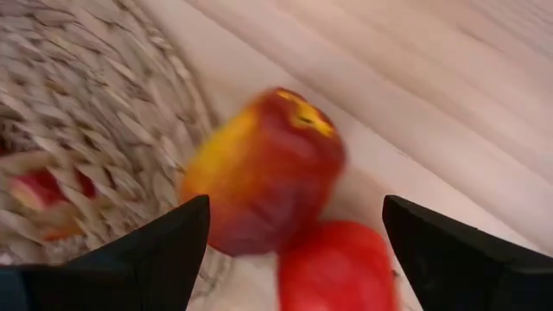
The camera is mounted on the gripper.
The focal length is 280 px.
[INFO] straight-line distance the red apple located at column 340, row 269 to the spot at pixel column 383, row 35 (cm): 11.8
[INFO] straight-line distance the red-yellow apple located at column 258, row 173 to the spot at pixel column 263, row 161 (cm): 0.6
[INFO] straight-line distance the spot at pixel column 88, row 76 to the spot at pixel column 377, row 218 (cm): 21.9
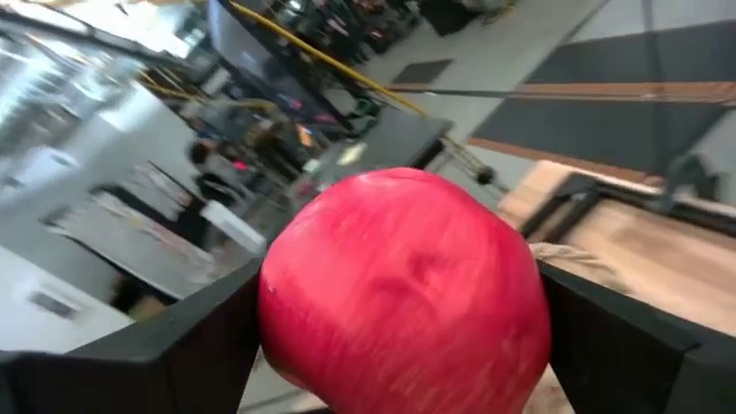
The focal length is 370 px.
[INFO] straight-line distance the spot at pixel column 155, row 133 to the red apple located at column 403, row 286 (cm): 463.3
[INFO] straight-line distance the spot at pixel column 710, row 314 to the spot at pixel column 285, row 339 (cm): 52.3
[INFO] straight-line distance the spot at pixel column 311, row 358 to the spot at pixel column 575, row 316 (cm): 5.9
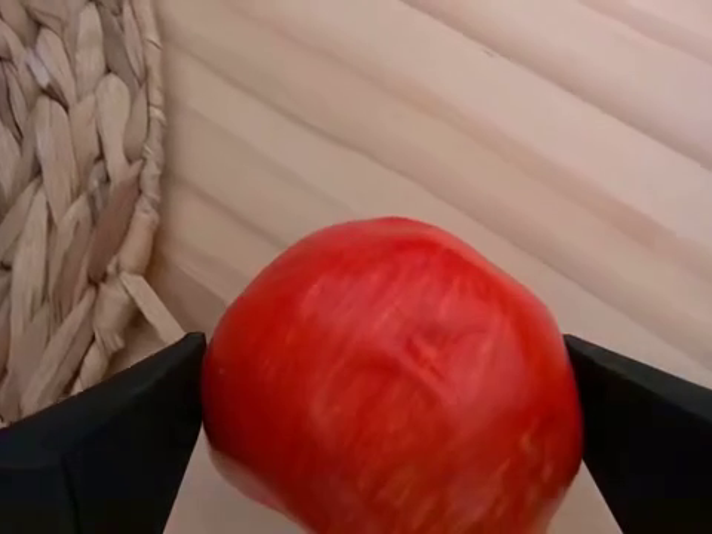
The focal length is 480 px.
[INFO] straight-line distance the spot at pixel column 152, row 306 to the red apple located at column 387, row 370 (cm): 9.3
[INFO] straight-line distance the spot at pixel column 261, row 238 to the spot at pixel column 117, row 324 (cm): 5.0
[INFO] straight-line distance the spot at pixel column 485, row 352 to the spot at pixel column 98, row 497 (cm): 6.0
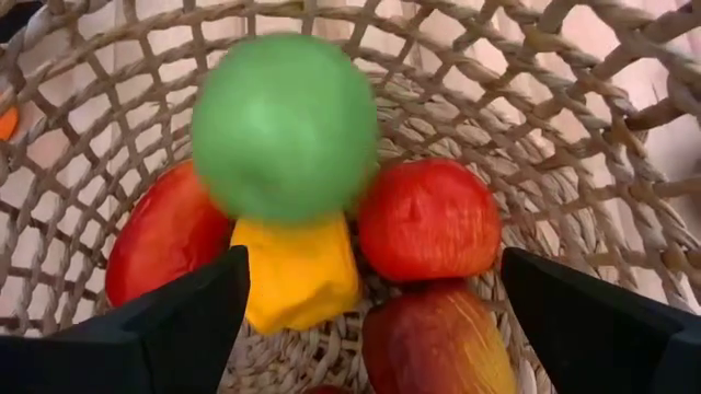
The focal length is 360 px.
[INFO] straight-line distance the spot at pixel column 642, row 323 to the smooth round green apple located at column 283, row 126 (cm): 10.1
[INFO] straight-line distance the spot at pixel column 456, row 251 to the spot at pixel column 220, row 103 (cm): 11.6
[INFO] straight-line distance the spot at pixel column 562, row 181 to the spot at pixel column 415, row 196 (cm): 7.2
